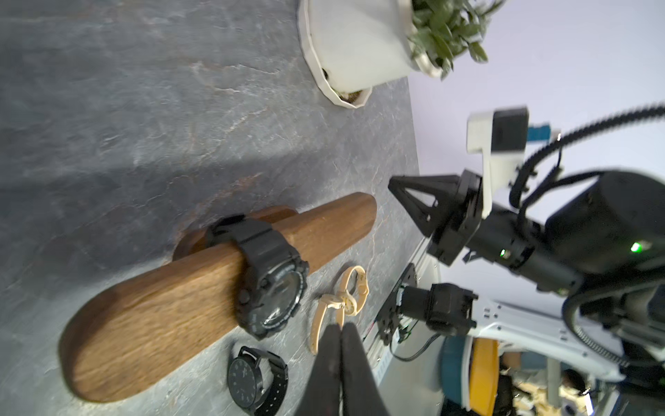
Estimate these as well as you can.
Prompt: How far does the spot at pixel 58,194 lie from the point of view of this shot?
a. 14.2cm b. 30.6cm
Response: a

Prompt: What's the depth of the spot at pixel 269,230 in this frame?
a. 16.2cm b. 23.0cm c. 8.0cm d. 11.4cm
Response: a

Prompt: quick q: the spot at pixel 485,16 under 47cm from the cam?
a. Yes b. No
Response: a

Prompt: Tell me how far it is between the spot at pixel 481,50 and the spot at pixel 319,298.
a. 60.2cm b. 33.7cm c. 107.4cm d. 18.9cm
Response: b

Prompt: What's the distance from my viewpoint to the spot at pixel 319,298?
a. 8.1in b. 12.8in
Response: b

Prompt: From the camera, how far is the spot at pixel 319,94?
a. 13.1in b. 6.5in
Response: a

